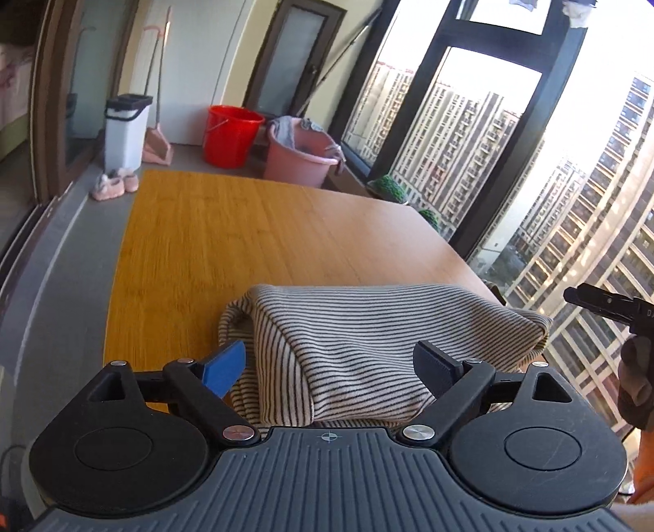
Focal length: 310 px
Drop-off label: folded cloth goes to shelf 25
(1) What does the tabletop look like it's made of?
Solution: Wood
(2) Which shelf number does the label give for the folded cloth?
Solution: Shelf 25
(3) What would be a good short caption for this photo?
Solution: Striped cloth on a balcony table
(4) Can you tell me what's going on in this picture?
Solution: A black gripper is at a striped cloth lying on a wooden table, in an enclosed balcony with cleaning supplies and high-rise buildings outside the windows.
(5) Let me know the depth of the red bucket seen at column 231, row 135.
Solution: 151.4 centimetres
